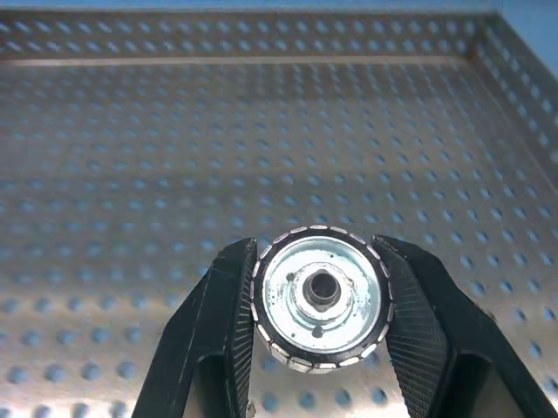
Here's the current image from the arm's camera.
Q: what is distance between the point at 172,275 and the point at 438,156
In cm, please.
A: Measured in 3D, the distance from the point at 172,275 to the point at 438,156 is 20.5 cm.
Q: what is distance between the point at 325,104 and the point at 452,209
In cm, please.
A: Measured in 3D, the distance from the point at 325,104 to the point at 452,209 is 13.1 cm.
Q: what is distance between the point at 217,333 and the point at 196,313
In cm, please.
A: Measured in 3D, the distance from the point at 217,333 to the point at 196,313 is 0.7 cm.
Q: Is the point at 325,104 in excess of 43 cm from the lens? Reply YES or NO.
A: NO
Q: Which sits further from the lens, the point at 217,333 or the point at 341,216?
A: Between the point at 341,216 and the point at 217,333, the more distant from the lens is the point at 341,216.
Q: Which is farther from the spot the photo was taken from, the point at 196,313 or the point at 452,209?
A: Of the point at 196,313 and the point at 452,209, the one farther from the camera is the point at 452,209.
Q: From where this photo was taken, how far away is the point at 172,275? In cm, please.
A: From the lens, the point at 172,275 is about 19.1 cm away.
